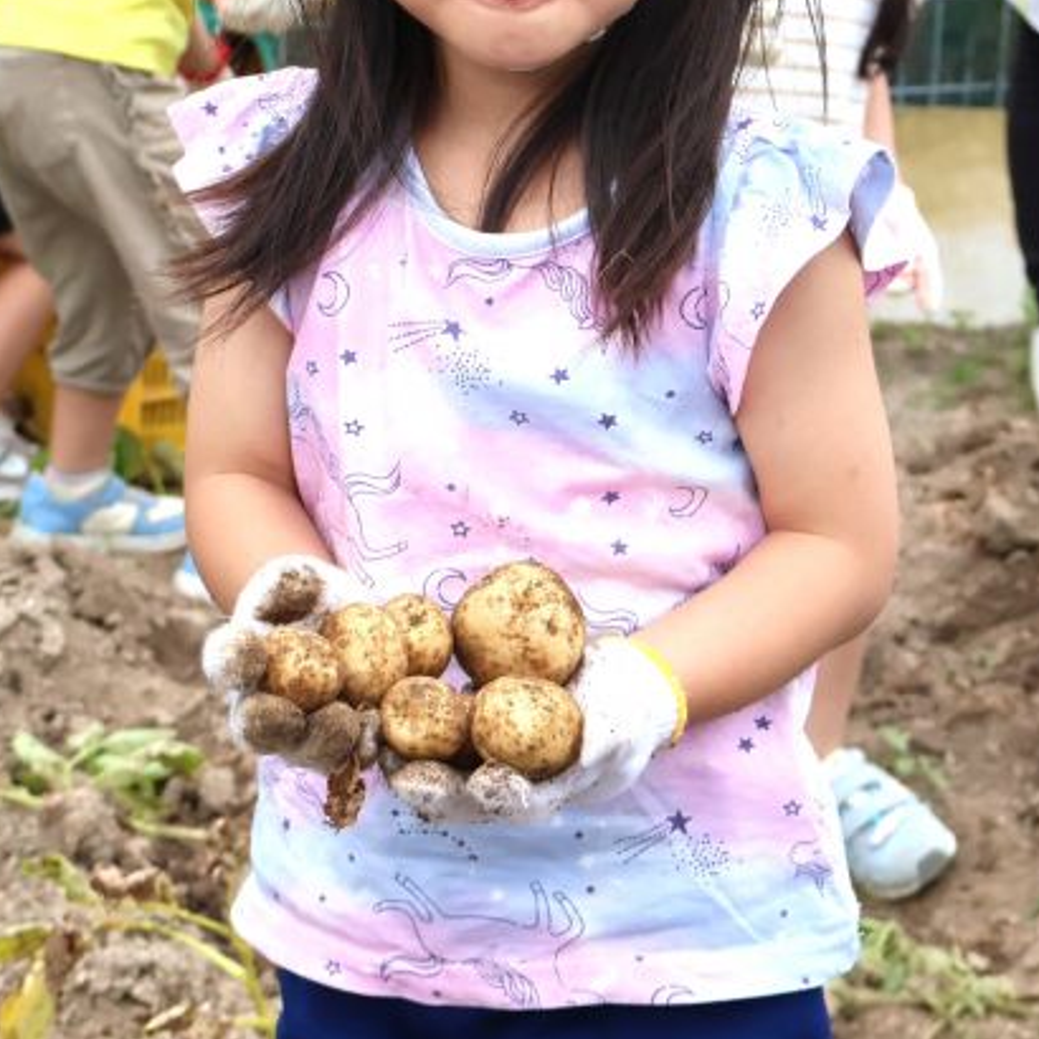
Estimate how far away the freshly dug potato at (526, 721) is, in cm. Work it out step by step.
Edge pixels: (470, 728), (583, 728)
True size ≈ 6.7 cm
Size in pixels = 583 − 470 = 113 px
Focal length ≈ 2930 px
Distance = focal length × true size ÷ size in pixels = 2930 × 6.7 ÷ 113 = 173.7 cm
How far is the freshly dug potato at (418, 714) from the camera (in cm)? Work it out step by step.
Edge pixels: (378, 713), (470, 713)
True size ≈ 5.6 cm
Size in pixels = 470 − 378 = 92 px
Distance = focal length × true size ÷ size in pixels = 2930 × 5.6 ÷ 92 = 178.3 cm
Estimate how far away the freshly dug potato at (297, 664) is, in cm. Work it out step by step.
Edge pixels: (301, 625), (301, 711)
True size ≈ 5.3 cm
Size in pixels = 711 − 625 = 86 px
Distance = focal length × true size ÷ size in pixels = 2930 × 5.3 ÷ 86 = 180.6 cm
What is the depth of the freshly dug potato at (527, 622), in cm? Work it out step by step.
Edge pixels: (450, 624), (586, 624)
True size ≈ 8.4 cm
Size in pixels = 586 − 450 = 136 px
Distance = focal length × true size ÷ size in pixels = 2930 × 8.4 ÷ 136 = 181.0 cm
